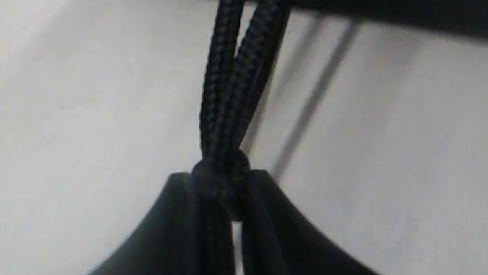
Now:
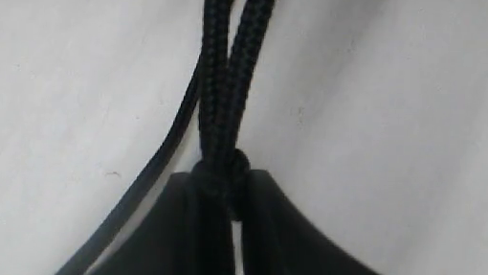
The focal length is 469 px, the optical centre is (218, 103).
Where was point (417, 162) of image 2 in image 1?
[481, 240]
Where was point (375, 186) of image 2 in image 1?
[442, 267]
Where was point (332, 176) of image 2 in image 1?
[394, 259]
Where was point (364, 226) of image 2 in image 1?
out of view
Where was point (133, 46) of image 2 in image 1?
[187, 143]
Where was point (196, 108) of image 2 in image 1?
hidden
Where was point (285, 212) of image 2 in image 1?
on the gripper
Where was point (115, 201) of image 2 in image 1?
out of view
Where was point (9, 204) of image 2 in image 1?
out of view
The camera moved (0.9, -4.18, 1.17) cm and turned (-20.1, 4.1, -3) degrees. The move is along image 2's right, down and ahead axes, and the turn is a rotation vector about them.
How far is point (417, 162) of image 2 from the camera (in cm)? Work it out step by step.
Same point in image 1: (481, 240)
Lens distortion: small
Corrected for the turn = (481, 240) rotated by (20.1, -4.1, 3) degrees = (426, 82)
Parallax in y = 82 - 162 = -80 px
Pixels from centre = 82 - 103 = -21 px
Depth = (focal length * move down - pixels from centre * move ahead) / parallax = (469 * (-4.18) - (-21) * 1.17) / (-80) = (-1960.42 - (-24.57)) / (-80) = -1935.85 / (-80) = 24.2 cm
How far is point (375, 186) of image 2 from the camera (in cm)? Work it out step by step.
Same point in image 1: (442, 267)
Lens distortion: small
Corrected for the turn = (442, 267) rotated by (20.1, -4.1, 3) degrees = (386, 104)
Parallax in y = 104 - 186 = -82 px
Pixels from centre = 104 - 103 = 1 px
Depth = (focal length * move down - pixels from centre * move ahead) / parallax = (469 * (-4.18) - 1 * 1.17) / (-82) = (-1960.42 - 1.17) / (-82) = -1961.59 / (-82) = 23.9 cm
